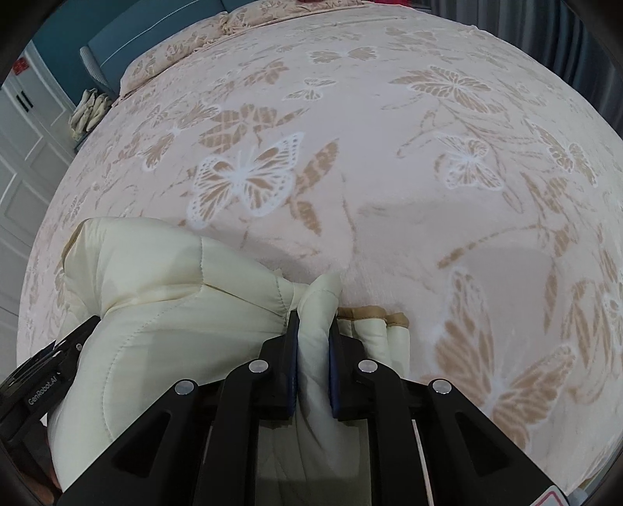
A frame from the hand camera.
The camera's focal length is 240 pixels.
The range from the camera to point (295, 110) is 8.8 inches.
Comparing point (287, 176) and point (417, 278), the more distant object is point (287, 176).
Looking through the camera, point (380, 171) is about 6.4 inches away.
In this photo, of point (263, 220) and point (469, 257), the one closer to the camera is point (469, 257).
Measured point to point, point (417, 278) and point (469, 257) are 1.5 inches apart.
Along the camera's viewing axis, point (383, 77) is 9.1 inches out.
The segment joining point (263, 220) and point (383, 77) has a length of 9.8 inches.
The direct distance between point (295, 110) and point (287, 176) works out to 4.1 inches.
